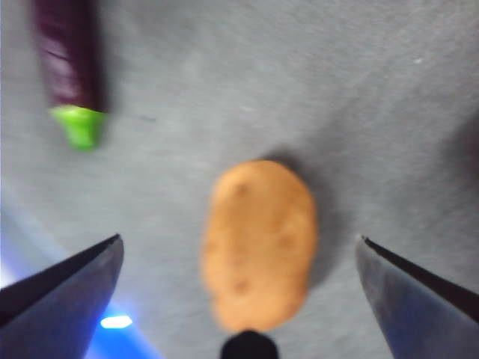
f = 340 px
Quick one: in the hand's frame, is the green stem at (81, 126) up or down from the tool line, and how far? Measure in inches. 0.8 inches up
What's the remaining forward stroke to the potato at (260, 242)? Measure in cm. about 4.1 centimetres
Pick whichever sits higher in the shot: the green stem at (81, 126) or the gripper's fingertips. the green stem at (81, 126)
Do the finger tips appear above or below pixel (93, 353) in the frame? above
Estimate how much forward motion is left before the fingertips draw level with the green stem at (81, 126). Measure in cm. about 12.7 centimetres
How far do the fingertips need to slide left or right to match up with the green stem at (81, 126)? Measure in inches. 4.5 inches left
